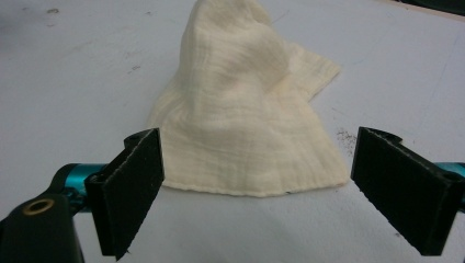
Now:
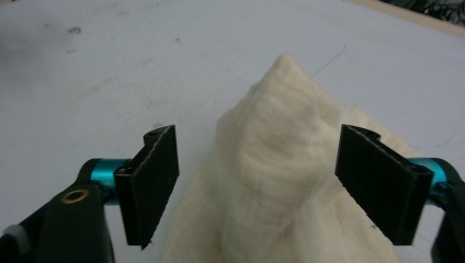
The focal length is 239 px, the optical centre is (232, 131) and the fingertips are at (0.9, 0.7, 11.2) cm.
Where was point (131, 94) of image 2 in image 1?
[111, 50]
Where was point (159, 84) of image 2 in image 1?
[135, 42]
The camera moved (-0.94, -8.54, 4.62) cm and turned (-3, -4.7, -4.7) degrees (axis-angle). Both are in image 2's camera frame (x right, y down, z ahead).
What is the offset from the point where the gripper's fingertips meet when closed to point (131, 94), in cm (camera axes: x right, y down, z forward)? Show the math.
Same point in image 1: (111, 50)
Lens distortion: small
Corrected for the turn = (111, 50) rotated by (3, 4.7, 4.7) degrees = (140, 30)
Disparity in y = 30 − 94 = -64 px
Pixels from centre = 30 − 131 = -101 px
Depth = (focal length × move down − pixels from centre × move ahead) / disparity = (239 × (-8.54) − (-101) × 4.62) / (-64) = (-2041.06 − (-466.62)) / (-64) = -1574.44 / (-64) = 24.6 cm
Right of the camera = (x − centre x) × depth / focal length = (131 − 232) × 24.6 / 239 = -10.4 cm
Down from the camera = (y − centre y) × depth / focal length = (94 − 131) × 24.6 / 239 = -3.8 cm
Offset = (right, down, depth) − fingertips = (-10.4, -3.8, 24.6) − (0.9, 0.7, 11.2) = (-11.3, -4.5, 13.4) cm
Between the fingers? no
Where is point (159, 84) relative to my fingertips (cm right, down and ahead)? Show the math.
Same point in image 1: (135, 42)
Lens distortion: small
Corrected for the turn = (135, 42) rotated by (3, 4.7, 4.7) degrees = (163, 23)
Disparity in y = 23 − 84 = -61 px
Pixels from centre = 23 − 131 = -108 px
Depth = (focal length × move down − pixels from centre × move ahead) / disparity = (239 × (-8.54) − (-108) × 4.62) / (-61) = (-2041.06 − (-498.96)) / (-61) = -1542.1 / (-61) = 25.3 cm
Right of the camera = (x − centre x) × depth / focal length = (159 − 232) × 25.3 / 239 = -7.7 cm
Down from the camera = (y − centre y) × depth / focal length = (84 − 131) × 25.3 / 239 = -5.0 cm
Offset = (right, down, depth) − fingertips = (-7.7, -5.0, 25.3) − (0.9, 0.7, 11.2) = (-8.6, -5.7, 14.1) cm
Between the fingers? no
